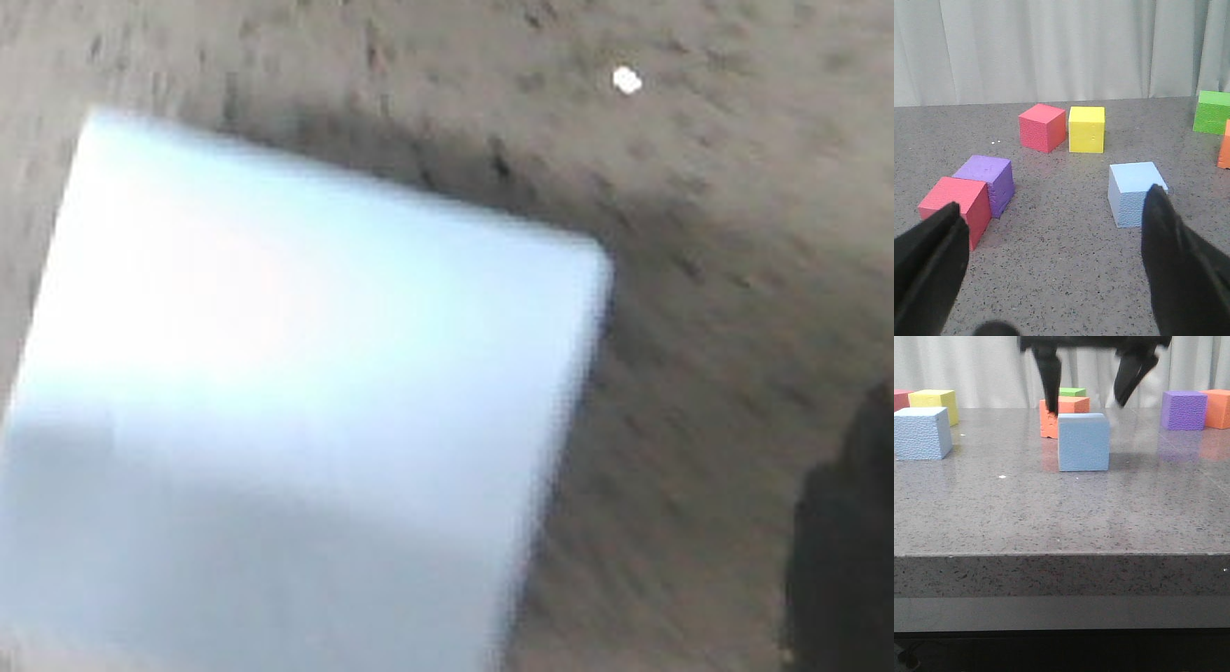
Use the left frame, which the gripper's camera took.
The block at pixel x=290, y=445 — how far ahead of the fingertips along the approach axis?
2.9 cm
